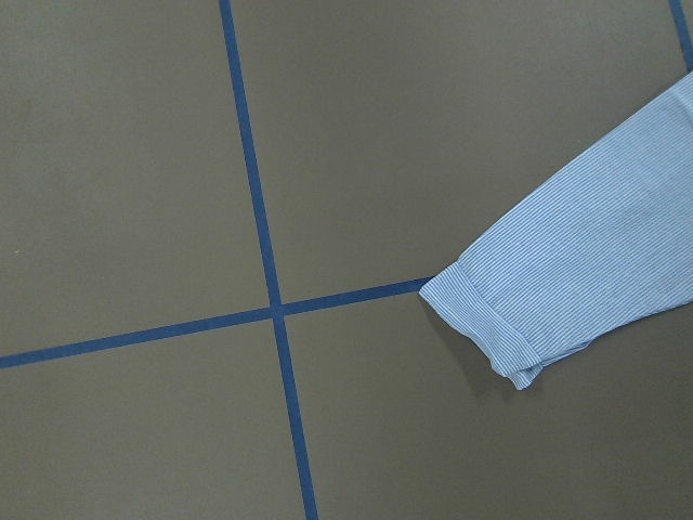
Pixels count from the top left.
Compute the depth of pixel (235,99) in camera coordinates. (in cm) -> 45.1 centimetres
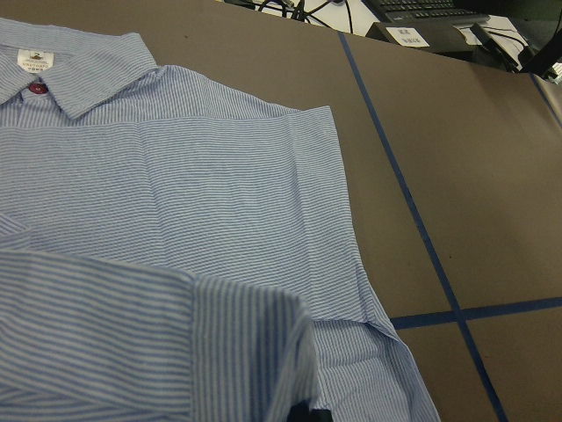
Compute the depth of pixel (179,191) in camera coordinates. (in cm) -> 31.5 centimetres
